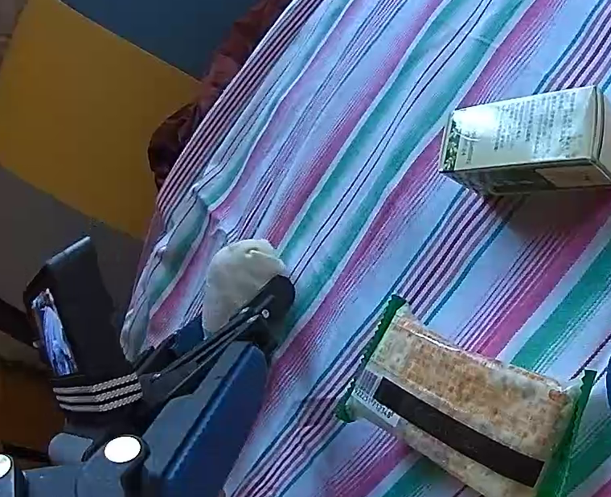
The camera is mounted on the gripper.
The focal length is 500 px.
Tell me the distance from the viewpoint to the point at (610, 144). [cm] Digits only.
14.7
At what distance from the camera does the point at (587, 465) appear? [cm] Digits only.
13.9
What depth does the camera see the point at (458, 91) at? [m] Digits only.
0.242
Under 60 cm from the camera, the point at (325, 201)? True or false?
true
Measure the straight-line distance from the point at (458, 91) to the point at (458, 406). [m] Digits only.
0.162
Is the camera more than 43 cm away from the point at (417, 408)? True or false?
false
